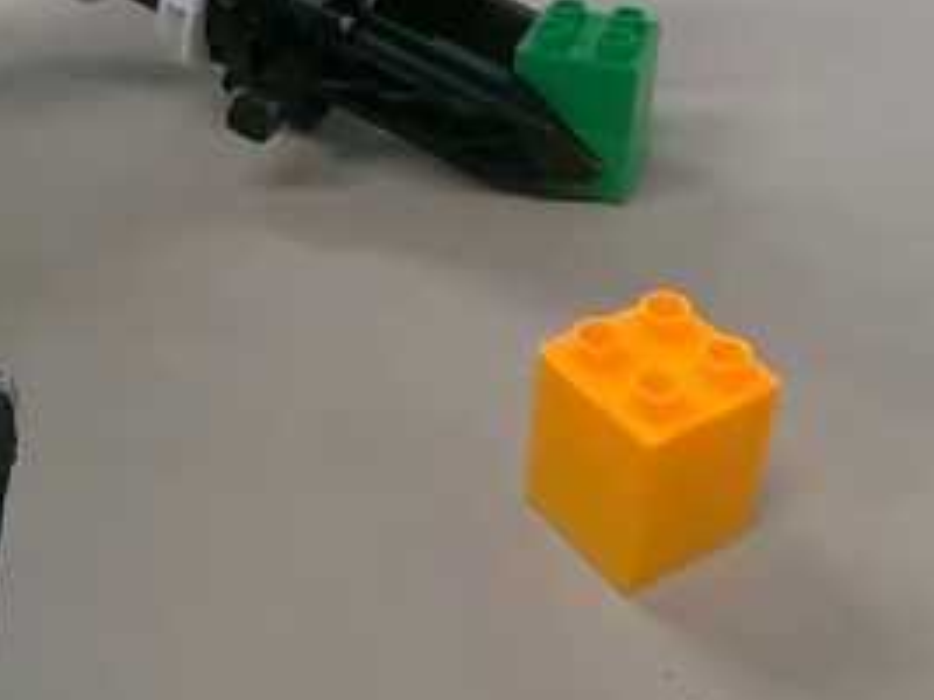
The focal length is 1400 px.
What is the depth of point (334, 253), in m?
0.331
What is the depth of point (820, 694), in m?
0.226
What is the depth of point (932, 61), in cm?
41.7
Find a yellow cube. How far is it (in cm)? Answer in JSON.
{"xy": [652, 439], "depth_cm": 22.5}
